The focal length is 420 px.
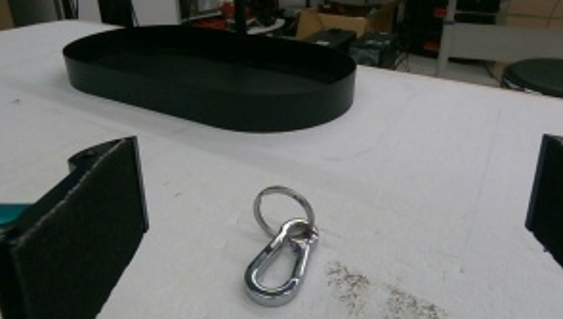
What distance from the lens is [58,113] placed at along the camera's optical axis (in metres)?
0.335

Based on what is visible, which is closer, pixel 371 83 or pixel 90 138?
pixel 90 138

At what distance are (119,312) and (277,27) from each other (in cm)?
299.9

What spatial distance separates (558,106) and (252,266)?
0.312 metres

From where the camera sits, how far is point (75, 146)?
0.286 metres

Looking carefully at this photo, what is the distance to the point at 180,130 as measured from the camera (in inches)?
12.10

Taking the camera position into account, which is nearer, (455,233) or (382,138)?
(455,233)

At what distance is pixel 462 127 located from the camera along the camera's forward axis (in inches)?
12.16

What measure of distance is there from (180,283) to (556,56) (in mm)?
1925

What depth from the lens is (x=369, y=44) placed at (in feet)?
5.828

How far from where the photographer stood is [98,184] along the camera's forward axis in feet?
0.245

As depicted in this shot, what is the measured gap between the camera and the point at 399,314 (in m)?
0.162

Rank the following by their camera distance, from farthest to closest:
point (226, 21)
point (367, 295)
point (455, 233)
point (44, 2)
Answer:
1. point (226, 21)
2. point (44, 2)
3. point (455, 233)
4. point (367, 295)

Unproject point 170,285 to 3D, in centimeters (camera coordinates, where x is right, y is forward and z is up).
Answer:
(-4.6, 17.7, -5.2)

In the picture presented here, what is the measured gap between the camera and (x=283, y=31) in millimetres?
2982

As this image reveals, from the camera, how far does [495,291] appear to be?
0.171 metres

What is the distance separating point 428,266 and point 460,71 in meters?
2.602

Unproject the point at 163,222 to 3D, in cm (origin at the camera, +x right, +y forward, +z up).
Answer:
(-6.0, 21.3, -3.2)

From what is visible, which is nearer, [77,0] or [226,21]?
[77,0]

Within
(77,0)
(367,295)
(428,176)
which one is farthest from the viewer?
(77,0)

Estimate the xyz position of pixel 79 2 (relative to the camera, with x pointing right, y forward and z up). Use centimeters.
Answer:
(-69.5, 140.9, 53.9)

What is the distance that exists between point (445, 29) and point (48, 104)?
5.553 ft

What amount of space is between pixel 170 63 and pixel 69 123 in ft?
0.523
